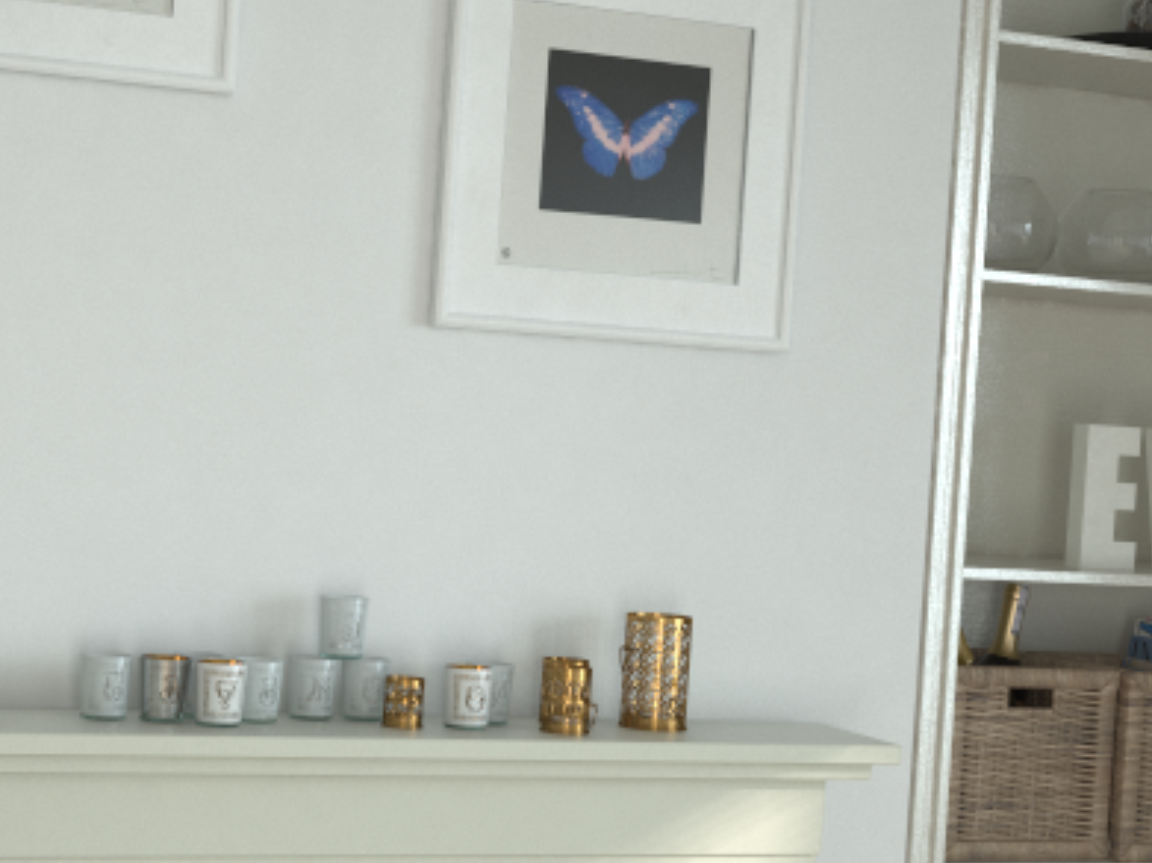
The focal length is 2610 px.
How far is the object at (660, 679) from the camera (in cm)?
323.8
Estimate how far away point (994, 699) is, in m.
3.801
